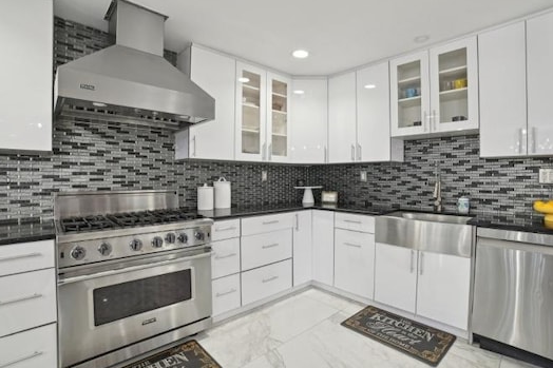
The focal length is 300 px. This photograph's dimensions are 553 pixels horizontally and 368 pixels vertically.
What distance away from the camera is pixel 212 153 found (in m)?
2.78

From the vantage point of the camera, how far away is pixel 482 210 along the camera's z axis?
2.57 metres

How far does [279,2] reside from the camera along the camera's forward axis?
6.63ft

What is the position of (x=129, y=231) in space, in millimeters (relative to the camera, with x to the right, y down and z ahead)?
(-942, 305, 1992)

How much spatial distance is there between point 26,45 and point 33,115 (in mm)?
429

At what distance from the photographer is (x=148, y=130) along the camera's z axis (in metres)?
2.71

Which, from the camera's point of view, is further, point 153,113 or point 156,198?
point 156,198

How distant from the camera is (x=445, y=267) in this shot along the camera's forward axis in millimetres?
2238

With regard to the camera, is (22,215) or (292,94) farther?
(292,94)

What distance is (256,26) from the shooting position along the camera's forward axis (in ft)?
7.72

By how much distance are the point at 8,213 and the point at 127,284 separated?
94cm

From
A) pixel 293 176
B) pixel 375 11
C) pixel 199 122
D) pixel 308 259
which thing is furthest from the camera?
pixel 293 176

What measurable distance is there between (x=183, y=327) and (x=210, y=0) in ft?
7.57

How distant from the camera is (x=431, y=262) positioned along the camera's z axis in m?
2.32

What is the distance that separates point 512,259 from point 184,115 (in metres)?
2.50

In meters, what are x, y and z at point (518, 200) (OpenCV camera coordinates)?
(2.03, 0.14, 2.36)

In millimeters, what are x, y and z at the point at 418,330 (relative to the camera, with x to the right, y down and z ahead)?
(1126, 1158, 2299)

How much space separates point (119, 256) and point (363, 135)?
244 centimetres

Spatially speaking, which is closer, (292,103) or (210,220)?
(210,220)

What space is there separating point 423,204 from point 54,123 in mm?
3267

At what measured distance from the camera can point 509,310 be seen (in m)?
1.93

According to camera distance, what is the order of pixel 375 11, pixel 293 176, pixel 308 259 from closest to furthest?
pixel 375 11 < pixel 308 259 < pixel 293 176

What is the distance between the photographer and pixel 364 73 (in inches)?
122
